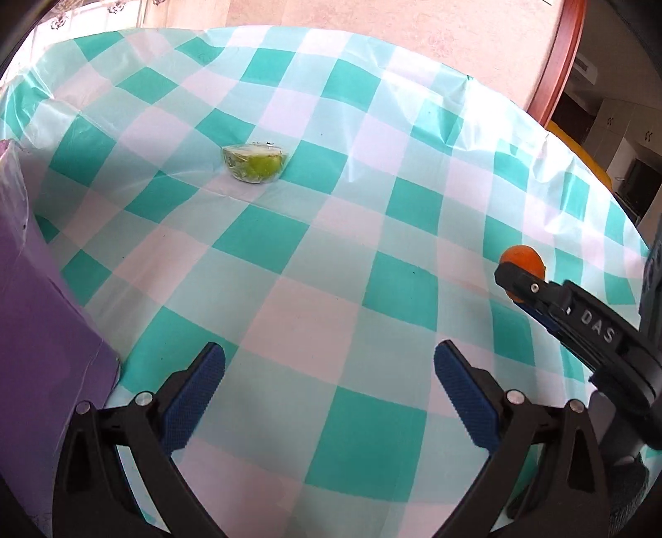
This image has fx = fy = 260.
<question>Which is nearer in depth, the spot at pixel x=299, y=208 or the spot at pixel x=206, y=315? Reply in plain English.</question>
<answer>The spot at pixel x=206, y=315 is nearer.</answer>
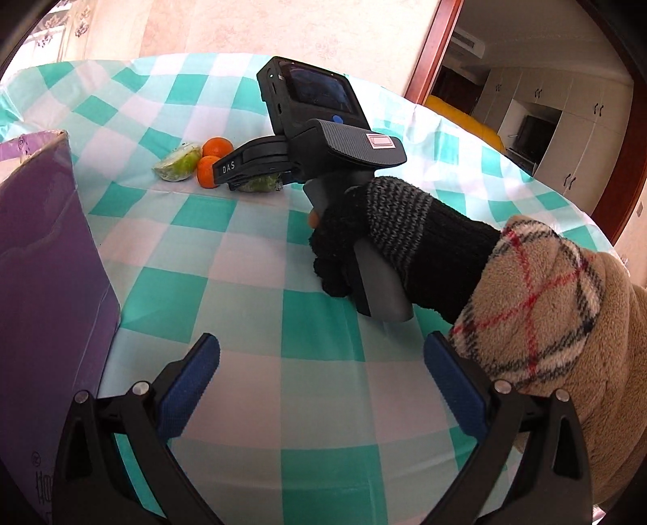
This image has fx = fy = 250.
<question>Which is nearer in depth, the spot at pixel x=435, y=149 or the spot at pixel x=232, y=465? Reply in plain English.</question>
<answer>The spot at pixel x=232, y=465 is nearer.</answer>
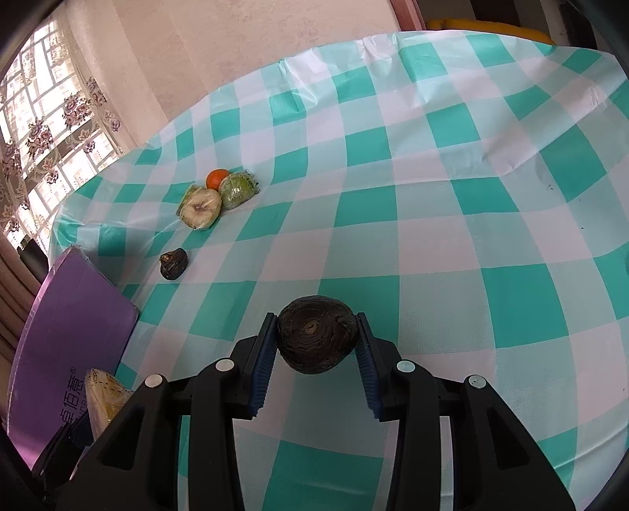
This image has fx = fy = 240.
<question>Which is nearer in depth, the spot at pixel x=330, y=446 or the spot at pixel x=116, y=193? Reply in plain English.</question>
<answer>The spot at pixel x=330, y=446 is nearer.</answer>
